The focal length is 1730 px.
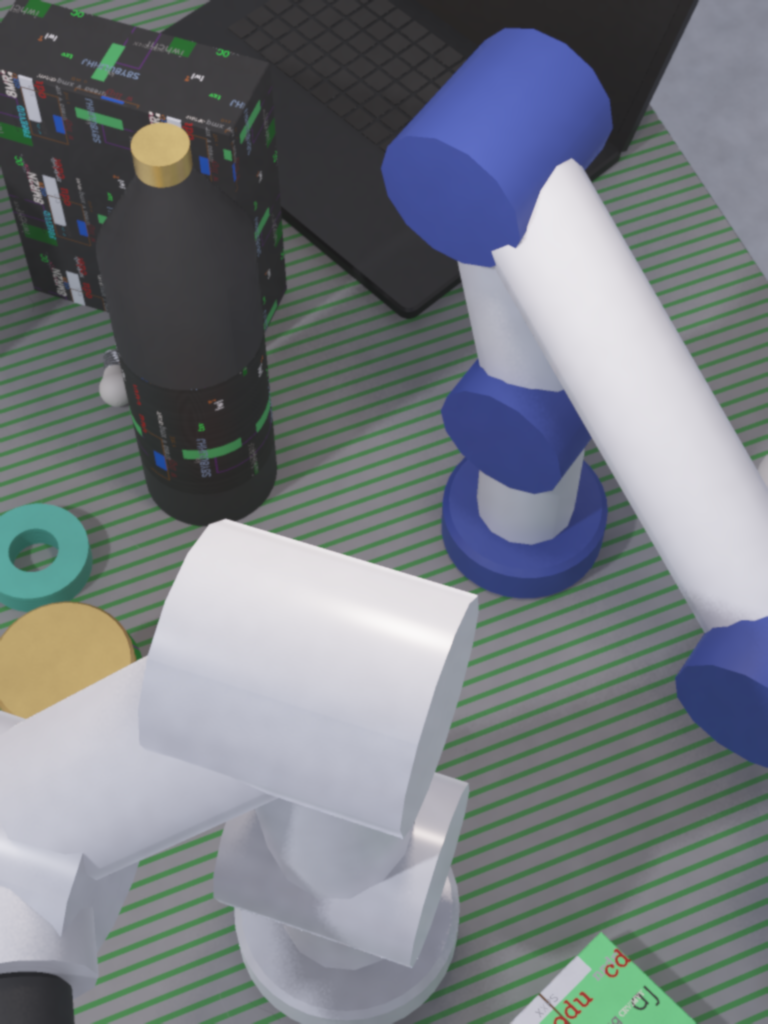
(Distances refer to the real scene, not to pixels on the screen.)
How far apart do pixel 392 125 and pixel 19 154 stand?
313 millimetres

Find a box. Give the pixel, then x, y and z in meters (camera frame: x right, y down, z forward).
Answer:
(91, 124), at (-0.178, -0.235, 1.053)

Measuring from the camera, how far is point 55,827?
0.690 metres

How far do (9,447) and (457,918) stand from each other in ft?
1.460

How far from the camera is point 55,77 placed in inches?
40.91

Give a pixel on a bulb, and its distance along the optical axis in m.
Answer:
(112, 380), 1.164 m

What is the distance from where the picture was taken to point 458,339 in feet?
3.975

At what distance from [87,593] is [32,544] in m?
0.053

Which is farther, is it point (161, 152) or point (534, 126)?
point (161, 152)

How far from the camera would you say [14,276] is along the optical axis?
48.82 inches

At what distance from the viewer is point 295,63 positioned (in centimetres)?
133.1

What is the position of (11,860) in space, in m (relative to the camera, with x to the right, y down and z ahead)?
(-0.150, 0.140, 0.698)

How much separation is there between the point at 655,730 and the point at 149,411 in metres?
0.362

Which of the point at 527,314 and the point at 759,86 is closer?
the point at 527,314

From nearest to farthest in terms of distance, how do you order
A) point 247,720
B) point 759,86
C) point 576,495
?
point 247,720
point 576,495
point 759,86

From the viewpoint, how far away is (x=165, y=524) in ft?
3.719

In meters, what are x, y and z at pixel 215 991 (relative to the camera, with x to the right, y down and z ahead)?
(-0.095, 0.270, 0.976)

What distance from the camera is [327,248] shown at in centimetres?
124.0

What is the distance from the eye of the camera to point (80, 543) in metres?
1.104
